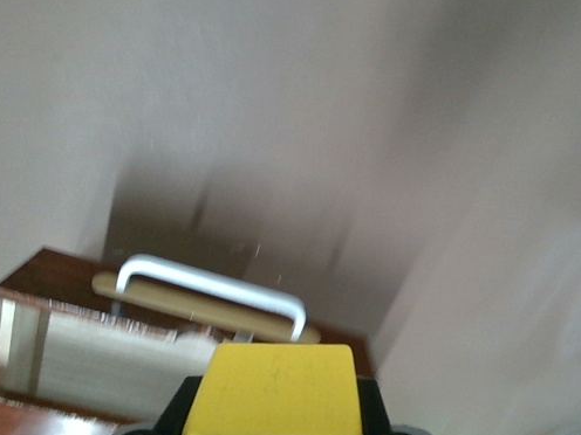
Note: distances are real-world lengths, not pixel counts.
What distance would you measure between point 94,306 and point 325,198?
265 millimetres

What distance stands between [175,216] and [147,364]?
0.550 feet

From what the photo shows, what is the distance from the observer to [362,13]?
0.450 m

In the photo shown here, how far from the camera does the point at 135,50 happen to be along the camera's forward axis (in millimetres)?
469

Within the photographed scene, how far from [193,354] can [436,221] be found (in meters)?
0.314

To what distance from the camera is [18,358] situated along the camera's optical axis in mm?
421

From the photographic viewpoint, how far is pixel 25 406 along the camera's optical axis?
391 mm

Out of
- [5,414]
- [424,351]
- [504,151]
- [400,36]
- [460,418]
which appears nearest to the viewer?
[5,414]

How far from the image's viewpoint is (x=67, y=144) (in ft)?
1.664

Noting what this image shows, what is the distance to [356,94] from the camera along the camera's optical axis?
1.576ft

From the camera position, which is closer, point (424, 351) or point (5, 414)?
point (5, 414)

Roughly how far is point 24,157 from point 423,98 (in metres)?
0.439

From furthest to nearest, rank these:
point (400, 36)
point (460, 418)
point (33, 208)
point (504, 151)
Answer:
1. point (460, 418)
2. point (33, 208)
3. point (504, 151)
4. point (400, 36)

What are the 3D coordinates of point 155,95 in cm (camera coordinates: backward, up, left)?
(-48.5, 12.7, 14.1)

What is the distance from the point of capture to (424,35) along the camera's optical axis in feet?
1.498

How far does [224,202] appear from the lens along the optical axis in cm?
53.0

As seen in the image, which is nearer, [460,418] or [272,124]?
[272,124]

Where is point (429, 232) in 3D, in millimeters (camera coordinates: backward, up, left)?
(-539, -18, -168)

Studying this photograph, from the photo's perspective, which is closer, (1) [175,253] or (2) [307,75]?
(2) [307,75]

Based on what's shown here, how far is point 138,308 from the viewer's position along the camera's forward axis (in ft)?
1.370

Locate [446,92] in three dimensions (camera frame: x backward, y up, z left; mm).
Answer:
(-477, 132, -166)

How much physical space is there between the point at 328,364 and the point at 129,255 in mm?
469

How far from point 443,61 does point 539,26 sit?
100 mm
